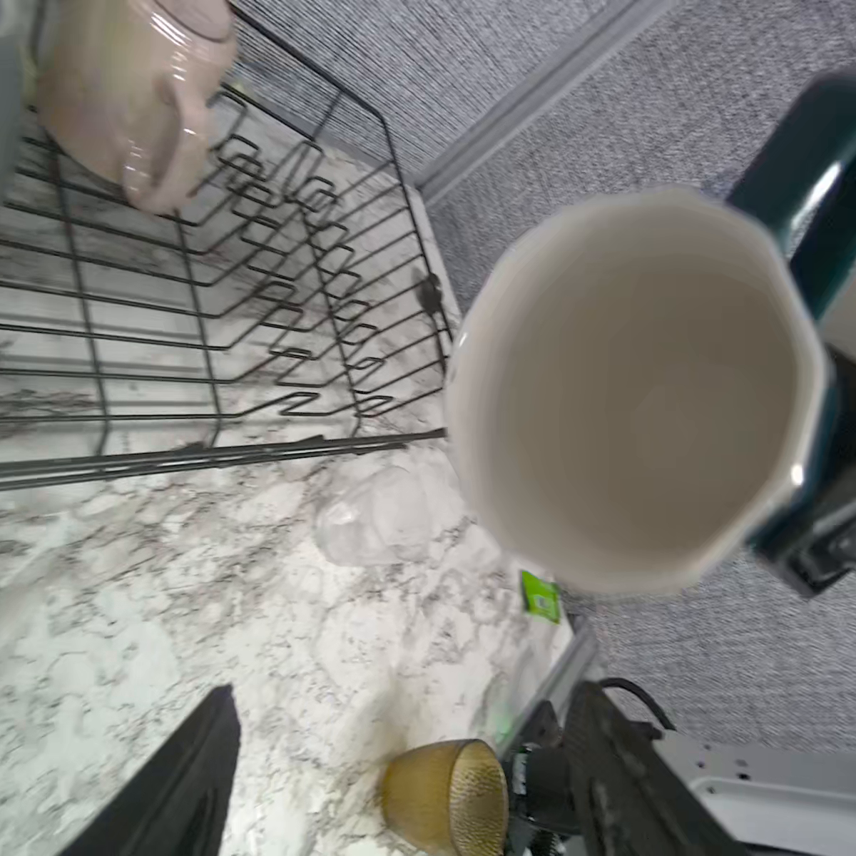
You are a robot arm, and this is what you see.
**Question:** How far should the hand move laterally to line up with the rack @ (87, 340) (cm)? Count right as positive.
**Answer:** -19.8

**Question:** By how much should the gripper move forward to bring its tips level with the rack @ (87, 340) (cm)?
**Answer:** 23.8

**Question:** how much do i slide the jaws over and up or down so they're lined up on the pale pink mug @ (139, 63)
(in cm) Use signs: + is right and up.
**Answer:** -14.4, +14.2

**Question:** What's the along-axis gap between the gripper tips and the pale pink mug @ (139, 63) (cm)?
**Answer:** 26.7

